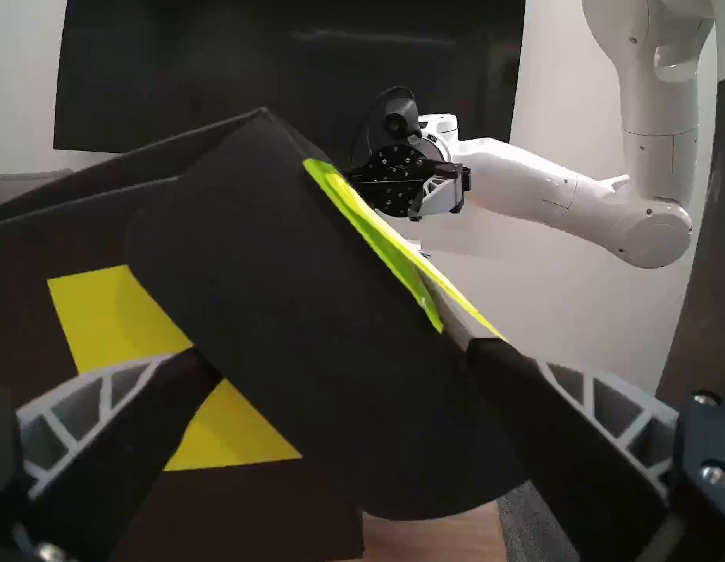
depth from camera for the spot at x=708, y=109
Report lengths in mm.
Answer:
1133 mm
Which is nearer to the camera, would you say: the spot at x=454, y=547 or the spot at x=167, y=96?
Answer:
The spot at x=454, y=547
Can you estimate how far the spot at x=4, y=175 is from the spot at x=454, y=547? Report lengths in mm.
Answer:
1381 mm
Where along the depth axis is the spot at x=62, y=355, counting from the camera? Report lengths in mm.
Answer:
118 mm
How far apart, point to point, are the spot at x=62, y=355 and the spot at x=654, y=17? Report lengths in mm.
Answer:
515 mm
